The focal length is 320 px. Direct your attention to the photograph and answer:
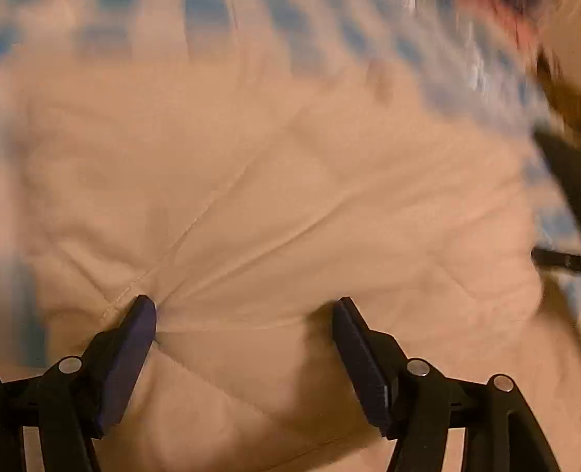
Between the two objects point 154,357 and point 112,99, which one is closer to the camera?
point 154,357

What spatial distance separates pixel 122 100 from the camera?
140mm

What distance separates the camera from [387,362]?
91mm

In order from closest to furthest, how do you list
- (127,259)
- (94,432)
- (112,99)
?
(94,432) → (127,259) → (112,99)

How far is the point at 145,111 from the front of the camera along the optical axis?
0.471 ft

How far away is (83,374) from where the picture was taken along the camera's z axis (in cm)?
6.6

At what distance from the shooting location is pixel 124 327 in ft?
0.29

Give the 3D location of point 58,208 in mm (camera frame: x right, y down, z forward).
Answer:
(-93, -11, 106)

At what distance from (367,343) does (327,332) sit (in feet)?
0.11

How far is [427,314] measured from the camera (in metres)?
0.16

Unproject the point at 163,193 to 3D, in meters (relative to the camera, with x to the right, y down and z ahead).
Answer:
(-0.055, -0.018, 0.131)

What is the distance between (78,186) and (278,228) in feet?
0.30

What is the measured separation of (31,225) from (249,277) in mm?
94

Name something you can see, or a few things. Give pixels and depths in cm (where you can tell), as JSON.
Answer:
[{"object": "blue-and-white checked cover", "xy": [202, 3]}, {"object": "cream quilted garment", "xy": [295, 195], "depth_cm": 15.9}]

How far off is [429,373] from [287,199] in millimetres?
103

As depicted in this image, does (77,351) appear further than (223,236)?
No

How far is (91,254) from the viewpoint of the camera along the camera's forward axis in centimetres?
10.7

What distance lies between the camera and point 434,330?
0.523 ft
